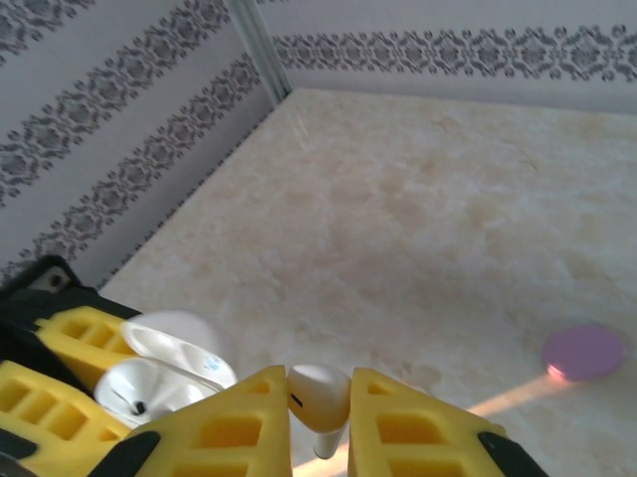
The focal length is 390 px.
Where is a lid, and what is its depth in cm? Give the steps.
Location: (182, 340)
Endpoints: (174, 366), (194, 314)
Span in the image = √((194 - 174)² + (366 - 314)²) = 56 px
Actual span ≈ 2.0 cm
Distance from the camera = focal length × actual span / span in the image = 390 × 2.0 / 56 = 13.9 cm
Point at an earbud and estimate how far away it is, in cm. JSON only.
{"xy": [317, 387], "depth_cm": 8.8}
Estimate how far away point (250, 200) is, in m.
0.653
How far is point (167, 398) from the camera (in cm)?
12.9
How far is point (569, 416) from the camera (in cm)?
32.3
